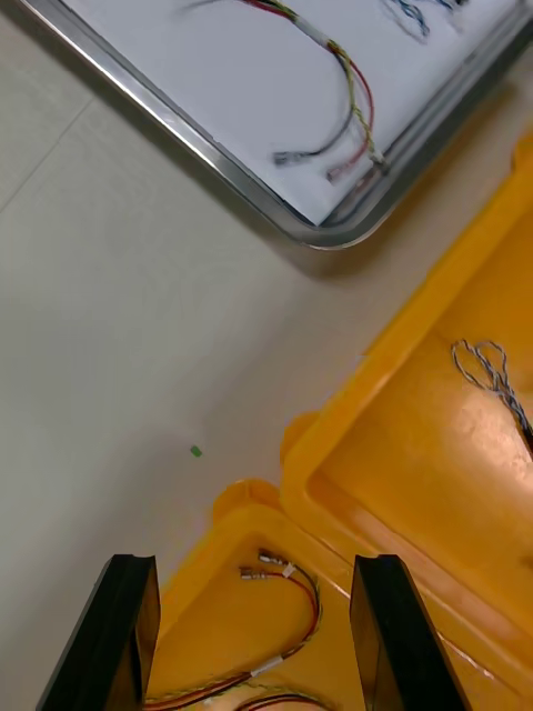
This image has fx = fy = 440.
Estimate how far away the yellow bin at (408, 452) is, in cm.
29.8
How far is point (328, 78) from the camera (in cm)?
27.8
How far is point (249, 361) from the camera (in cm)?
28.6
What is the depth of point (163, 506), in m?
0.29
